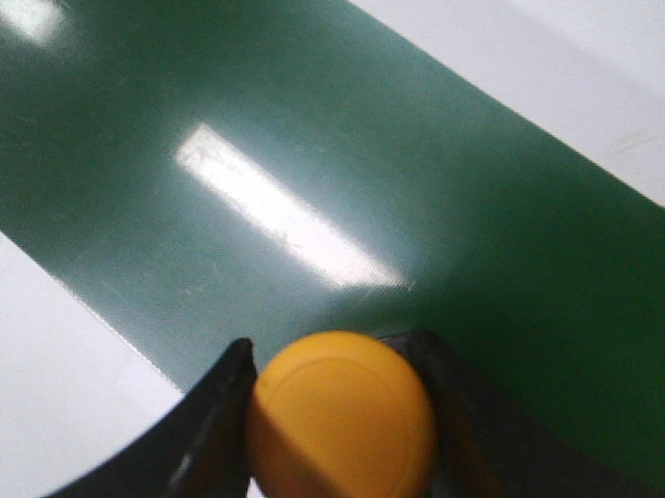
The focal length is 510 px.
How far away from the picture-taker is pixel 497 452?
2.73 inches

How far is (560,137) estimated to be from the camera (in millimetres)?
246

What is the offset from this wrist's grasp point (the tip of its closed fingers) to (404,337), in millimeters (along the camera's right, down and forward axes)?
(22, 1, 50)

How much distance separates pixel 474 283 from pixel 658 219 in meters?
0.062

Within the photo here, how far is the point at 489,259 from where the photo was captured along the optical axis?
0.173m

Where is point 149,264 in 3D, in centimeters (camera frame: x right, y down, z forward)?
(-6.5, 1.0, 18.7)

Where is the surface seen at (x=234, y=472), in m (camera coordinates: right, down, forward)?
(-0.016, 0.041, 0.089)

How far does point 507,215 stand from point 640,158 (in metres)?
0.111

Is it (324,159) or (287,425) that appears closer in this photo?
(287,425)

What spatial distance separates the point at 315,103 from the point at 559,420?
13.5cm

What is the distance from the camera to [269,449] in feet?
0.306

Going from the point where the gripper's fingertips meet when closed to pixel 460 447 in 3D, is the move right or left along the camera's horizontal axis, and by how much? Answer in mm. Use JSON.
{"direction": "right", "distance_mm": 17}

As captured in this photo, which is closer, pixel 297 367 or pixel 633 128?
pixel 297 367

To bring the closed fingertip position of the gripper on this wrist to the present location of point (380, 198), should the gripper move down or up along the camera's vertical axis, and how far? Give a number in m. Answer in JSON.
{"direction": "up", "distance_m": 0.046}

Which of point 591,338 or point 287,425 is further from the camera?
point 591,338

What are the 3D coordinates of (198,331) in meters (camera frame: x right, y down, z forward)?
(-0.046, 0.033, 0.182)

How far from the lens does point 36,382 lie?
10.23 inches

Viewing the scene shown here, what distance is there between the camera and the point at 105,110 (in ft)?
0.645

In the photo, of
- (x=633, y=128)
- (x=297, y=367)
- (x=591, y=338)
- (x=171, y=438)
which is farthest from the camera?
(x=633, y=128)

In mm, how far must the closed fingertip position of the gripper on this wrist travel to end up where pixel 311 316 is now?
62

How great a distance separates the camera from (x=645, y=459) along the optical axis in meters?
0.161

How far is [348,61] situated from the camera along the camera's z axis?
7.37 inches

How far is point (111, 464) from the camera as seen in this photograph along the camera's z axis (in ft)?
0.228

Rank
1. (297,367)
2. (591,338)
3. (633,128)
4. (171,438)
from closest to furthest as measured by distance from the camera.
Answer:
1. (171,438)
2. (297,367)
3. (591,338)
4. (633,128)

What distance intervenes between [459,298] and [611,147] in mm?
129

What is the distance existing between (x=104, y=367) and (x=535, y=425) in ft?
0.762

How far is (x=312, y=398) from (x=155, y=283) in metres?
0.109
